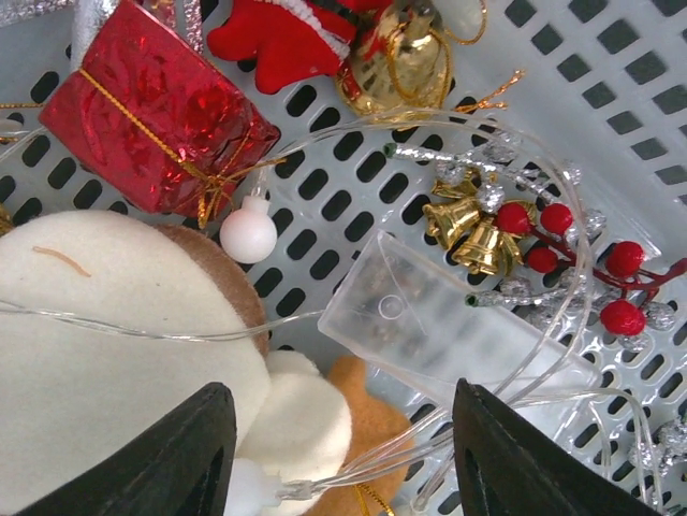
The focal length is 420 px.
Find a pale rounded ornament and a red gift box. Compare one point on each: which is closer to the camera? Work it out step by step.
Pale rounded ornament: at (249, 230), depth ≈ 11.5 cm
Red gift box: at (148, 115), depth ≈ 8.9 cm
Depths: 8.9 < 11.5
Closer to the camera: red gift box
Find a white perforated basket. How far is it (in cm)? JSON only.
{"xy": [602, 94], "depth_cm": 11.1}
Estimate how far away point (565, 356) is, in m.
0.134
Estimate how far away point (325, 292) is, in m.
0.132
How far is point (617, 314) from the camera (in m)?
0.106
